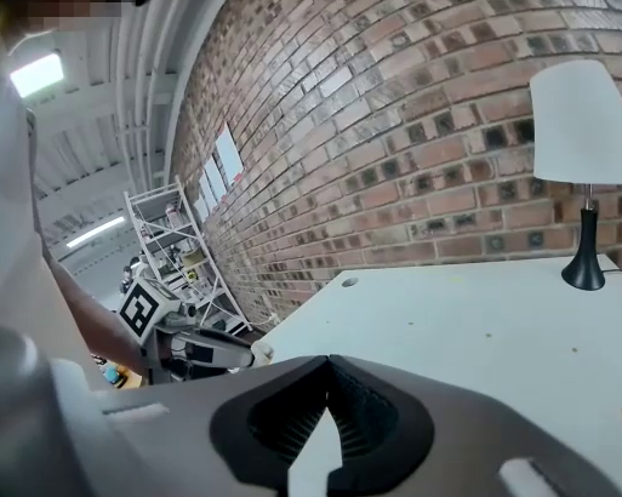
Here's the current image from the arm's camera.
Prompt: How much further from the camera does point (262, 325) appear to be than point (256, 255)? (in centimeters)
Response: 60.2

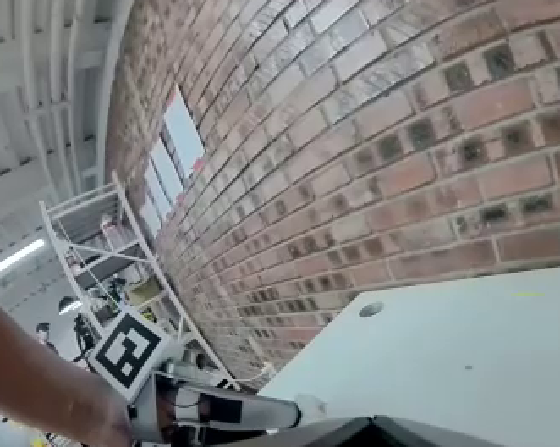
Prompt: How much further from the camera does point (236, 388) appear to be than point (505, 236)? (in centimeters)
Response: 167.9

